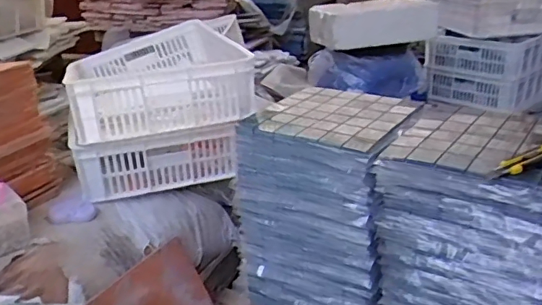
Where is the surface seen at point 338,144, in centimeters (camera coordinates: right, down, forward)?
(13.7, -1.7, 106.8)

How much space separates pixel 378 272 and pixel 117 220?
1.953 feet

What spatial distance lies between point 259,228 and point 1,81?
634 mm

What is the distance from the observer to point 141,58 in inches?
76.00

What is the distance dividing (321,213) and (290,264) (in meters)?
0.18

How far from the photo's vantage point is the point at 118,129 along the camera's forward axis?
1.21 m

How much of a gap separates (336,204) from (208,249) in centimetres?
42.3

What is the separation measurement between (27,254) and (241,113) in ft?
2.09

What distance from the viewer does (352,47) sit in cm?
220.8

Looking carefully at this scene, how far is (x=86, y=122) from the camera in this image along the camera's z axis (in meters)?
1.17

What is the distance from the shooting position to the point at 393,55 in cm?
212.4

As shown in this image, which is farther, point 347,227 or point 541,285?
point 347,227

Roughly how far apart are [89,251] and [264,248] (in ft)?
1.28

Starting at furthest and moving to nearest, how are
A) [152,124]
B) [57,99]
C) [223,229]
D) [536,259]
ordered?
[57,99], [223,229], [152,124], [536,259]

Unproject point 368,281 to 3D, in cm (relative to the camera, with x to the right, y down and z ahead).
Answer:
(20.2, 26.8, 109.9)

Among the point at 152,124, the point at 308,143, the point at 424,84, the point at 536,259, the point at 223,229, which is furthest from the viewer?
the point at 424,84

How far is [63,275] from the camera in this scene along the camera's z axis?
1.03m

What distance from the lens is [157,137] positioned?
1236 millimetres

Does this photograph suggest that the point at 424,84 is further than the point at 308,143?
Yes

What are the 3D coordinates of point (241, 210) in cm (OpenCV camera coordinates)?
(-7.1, 13.7, 124.3)

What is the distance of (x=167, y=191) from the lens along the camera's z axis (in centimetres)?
133.1

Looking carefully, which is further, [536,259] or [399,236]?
[399,236]

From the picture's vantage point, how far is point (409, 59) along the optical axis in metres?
2.12
